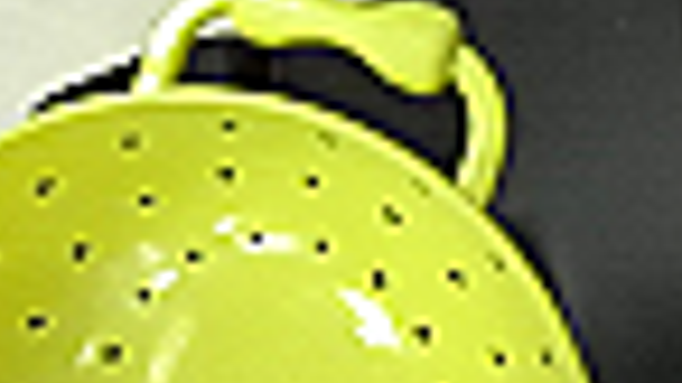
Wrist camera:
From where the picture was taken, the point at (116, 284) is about 17.0 centimeters away.
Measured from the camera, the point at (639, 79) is 42.7 centimeters away.
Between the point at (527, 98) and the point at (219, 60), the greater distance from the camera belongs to the point at (219, 60).
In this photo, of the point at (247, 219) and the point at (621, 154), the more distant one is the point at (621, 154).
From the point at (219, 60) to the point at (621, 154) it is 33.3 centimeters.
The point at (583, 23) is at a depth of 45.1 centimeters.
